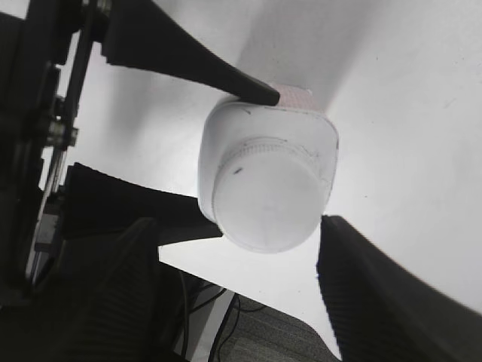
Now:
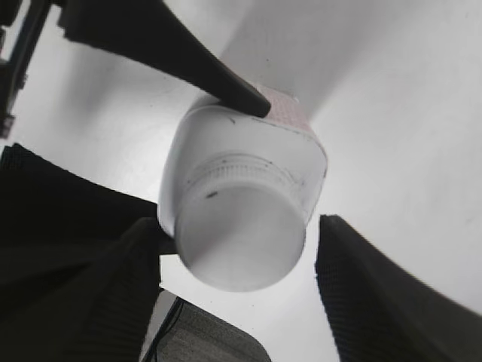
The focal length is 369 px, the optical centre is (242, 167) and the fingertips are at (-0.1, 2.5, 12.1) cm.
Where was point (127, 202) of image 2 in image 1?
[171, 197]
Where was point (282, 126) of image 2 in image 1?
[291, 110]
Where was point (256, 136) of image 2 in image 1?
[270, 121]
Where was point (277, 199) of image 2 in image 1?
[293, 167]
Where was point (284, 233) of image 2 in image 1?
[304, 196]
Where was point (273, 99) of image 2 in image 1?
[284, 91]
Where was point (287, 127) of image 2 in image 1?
[296, 110]
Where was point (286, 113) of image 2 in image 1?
[296, 100]
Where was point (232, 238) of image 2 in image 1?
[259, 205]
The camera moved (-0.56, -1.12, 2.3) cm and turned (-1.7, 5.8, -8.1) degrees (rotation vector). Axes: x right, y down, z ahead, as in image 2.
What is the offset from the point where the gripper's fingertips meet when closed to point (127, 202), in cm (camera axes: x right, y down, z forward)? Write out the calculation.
Match in image 1: (171, 197)
Lens distortion: small
Corrected for the turn = (171, 197) rotated by (1.7, -5.8, 8.1) degrees = (129, 173)
Disparity in y = 173 - 202 = -29 px
Pixels from centre = 173 - 167 = 6 px
Depth = (focal length * move down - pixels from centre * move ahead) / disparity = (369 * (-1.12) - 6 * 2.3) / (-29) = (-413.28 - 13.8) / (-29) = -427.08 / (-29) = 14.7 cm
Right of the camera = (x - centre x) * depth / focal length = (127 - 242) * 14.7 / 369 = -4.6 cm
Down from the camera = (y - centre y) * depth / focal length = (202 - 167) * 14.7 / 369 = 1.4 cm
Offset = (right, down, depth) - fingertips = (-4.6, 1.4, 14.7) - (-0.1, 2.5, 12.1) = (-4.5, -1.1, 2.6) cm
Between the fingers? no
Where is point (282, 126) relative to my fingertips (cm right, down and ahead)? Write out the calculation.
Match in image 1: (291, 110)
Lens distortion: small
Corrected for the turn = (291, 110) rotated by (1.7, -5.8, 8.1) degrees = (262, 104)
Disparity in y = 104 - 126 = -22 px
Pixels from centre = 104 - 167 = -63 px
Depth = (focal length * move down - pixels from centre * move ahead) / disparity = (369 * (-1.12) - (-63) * 2.3) / (-22) = (-413.28 - (-144.9)) / (-22) = -268.38 / (-22) = 12.2 cm
Right of the camera = (x - centre x) * depth / focal length = (282 - 242) * 12.2 / 369 = 1.3 cm
Down from the camera = (y - centre y) * depth / focal length = (126 - 167) * 12.2 / 369 = -1.4 cm
Offset = (right, down, depth) - fingertips = (1.3, -1.4, 12.2) - (-0.1, 2.5, 12.1) = (1.4, -3.9, 0.1) cm
Between the fingers? no
